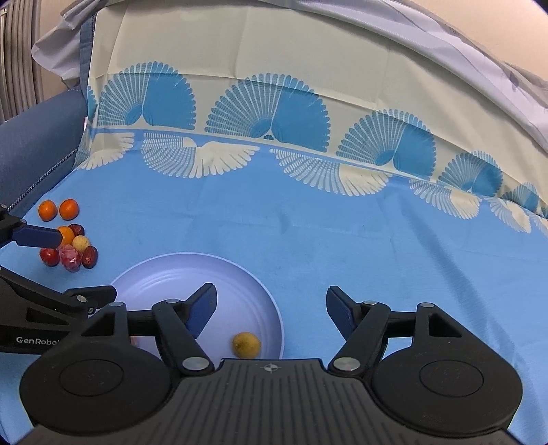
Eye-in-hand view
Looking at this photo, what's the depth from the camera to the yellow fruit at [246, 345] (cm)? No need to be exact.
approx. 22 cm
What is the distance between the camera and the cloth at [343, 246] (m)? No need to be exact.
approx. 0.37 m
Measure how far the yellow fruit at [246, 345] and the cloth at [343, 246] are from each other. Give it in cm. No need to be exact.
approx. 21 cm
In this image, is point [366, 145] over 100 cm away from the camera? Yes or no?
no
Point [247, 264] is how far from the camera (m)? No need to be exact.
approx. 0.33 m
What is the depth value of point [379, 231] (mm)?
approx. 404 mm
